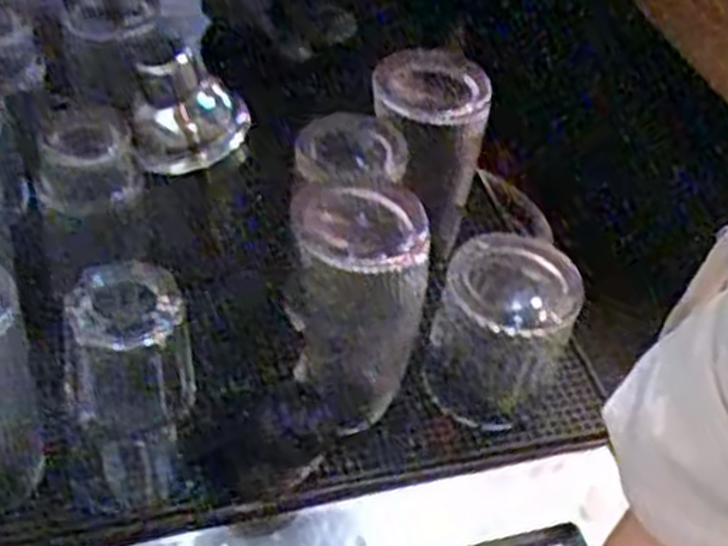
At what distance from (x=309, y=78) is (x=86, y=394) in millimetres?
451

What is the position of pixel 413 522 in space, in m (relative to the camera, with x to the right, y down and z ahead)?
(0.029, 0.148, 0.604)

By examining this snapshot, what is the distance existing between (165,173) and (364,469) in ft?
0.712

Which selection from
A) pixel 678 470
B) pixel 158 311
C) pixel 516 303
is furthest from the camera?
pixel 516 303

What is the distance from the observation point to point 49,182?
1.944 feet

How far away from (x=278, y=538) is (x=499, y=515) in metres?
0.135

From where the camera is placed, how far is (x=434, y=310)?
0.633 m

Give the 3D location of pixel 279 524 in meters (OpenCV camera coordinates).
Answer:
(-0.049, 0.145, 0.586)

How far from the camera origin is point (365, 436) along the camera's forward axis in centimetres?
62.0

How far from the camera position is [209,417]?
57.7 centimetres

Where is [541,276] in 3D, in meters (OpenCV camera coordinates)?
(0.108, 0.002, 0.625)

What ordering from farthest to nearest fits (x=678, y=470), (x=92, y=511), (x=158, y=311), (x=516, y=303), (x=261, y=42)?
(x=261, y=42) > (x=516, y=303) > (x=92, y=511) > (x=158, y=311) > (x=678, y=470)

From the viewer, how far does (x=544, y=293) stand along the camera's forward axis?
0.630 metres

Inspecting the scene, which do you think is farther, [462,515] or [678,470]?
[462,515]

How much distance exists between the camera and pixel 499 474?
635 mm

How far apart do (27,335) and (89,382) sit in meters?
0.051

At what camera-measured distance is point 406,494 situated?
2.020 feet

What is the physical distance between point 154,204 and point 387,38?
0.426 meters

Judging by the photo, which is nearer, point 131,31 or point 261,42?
point 131,31

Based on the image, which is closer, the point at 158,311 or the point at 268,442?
the point at 158,311

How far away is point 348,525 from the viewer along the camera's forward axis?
592 mm

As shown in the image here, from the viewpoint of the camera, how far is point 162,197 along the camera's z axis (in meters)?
0.630
